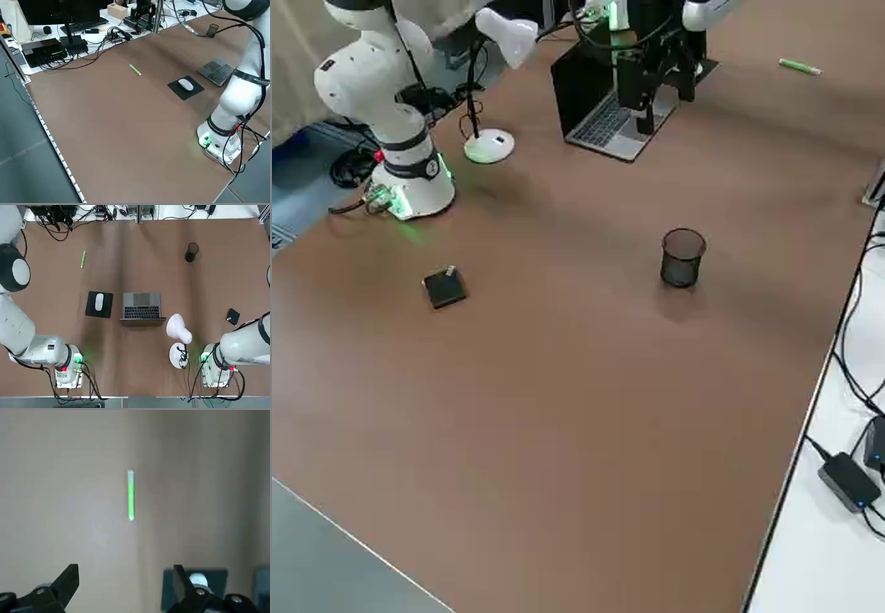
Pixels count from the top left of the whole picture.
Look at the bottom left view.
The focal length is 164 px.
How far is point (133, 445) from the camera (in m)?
0.422
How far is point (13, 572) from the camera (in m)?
0.488
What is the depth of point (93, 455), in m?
0.424
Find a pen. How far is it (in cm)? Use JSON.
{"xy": [131, 495], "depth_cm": 44.4}
